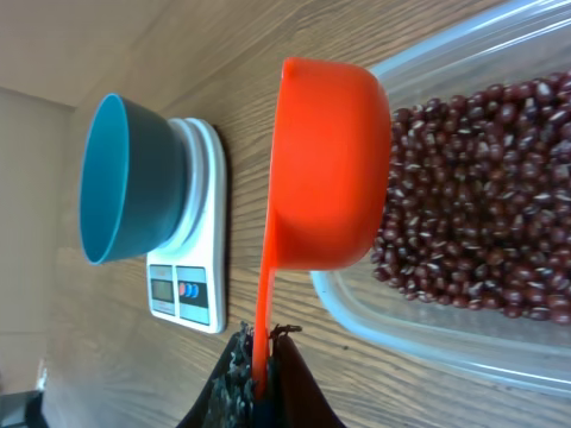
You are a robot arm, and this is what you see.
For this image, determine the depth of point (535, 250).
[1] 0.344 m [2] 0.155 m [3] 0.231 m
[2] 0.155 m

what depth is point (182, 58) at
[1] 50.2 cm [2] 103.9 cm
[1] 50.2 cm

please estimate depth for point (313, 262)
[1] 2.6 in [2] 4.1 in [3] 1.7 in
[2] 4.1 in

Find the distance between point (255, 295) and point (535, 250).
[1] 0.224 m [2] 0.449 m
[1] 0.224 m

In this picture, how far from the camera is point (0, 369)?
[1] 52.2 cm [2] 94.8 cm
[2] 94.8 cm

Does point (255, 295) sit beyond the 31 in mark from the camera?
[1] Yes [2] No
[2] No

